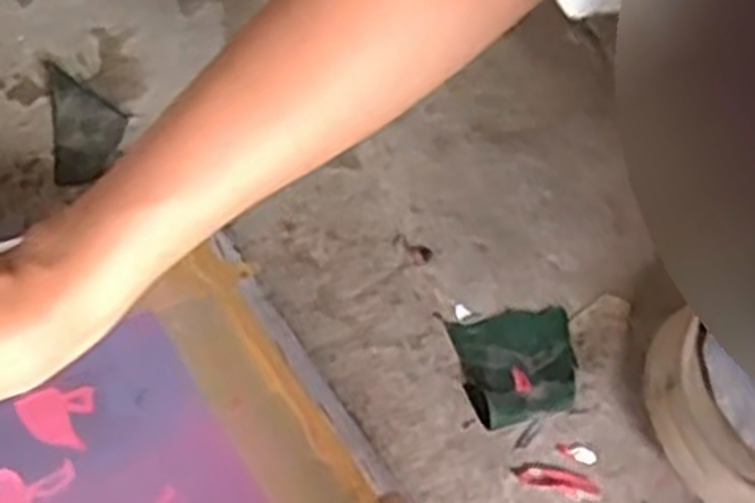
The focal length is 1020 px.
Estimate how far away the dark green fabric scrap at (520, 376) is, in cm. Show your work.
Opposite edges: (462, 382), (576, 353)
True size: about 6.1 cm
Size in the image = sqrt((576 - 462)^2 + (382 - 353)^2) = 118 px
Distance = focal length * true size / size in the image = 1020 * 6.1 / 118 = 52.7 cm
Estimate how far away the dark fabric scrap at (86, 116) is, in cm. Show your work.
Opposite edges: (50, 59), (64, 189)
True size: about 7.6 cm
Size in the image = sqrt((64 - 50)^2 + (189 - 59)^2) = 131 px
Distance = focal length * true size / size in the image = 1020 * 7.6 / 131 = 59.2 cm
